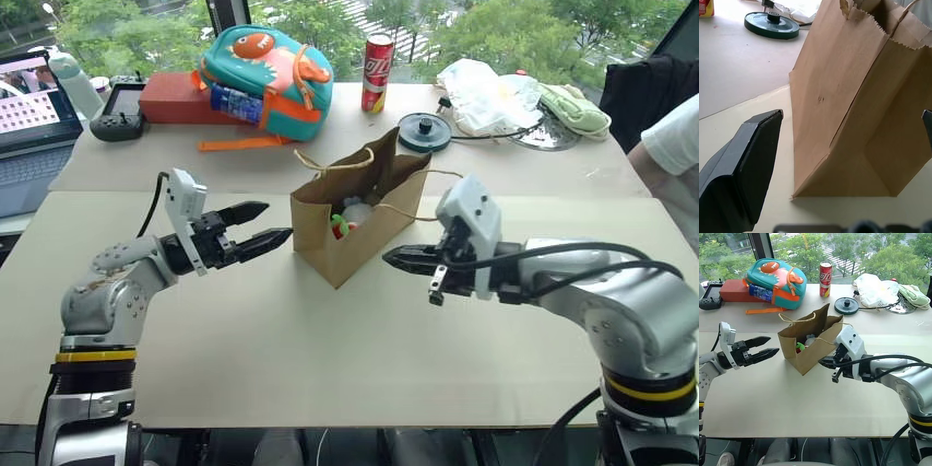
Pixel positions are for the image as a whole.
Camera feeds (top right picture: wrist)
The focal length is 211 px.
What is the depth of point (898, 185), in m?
0.191
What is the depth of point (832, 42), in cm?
17.6
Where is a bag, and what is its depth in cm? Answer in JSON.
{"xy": [879, 100], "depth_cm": 12.5}
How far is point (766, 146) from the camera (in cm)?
8.1
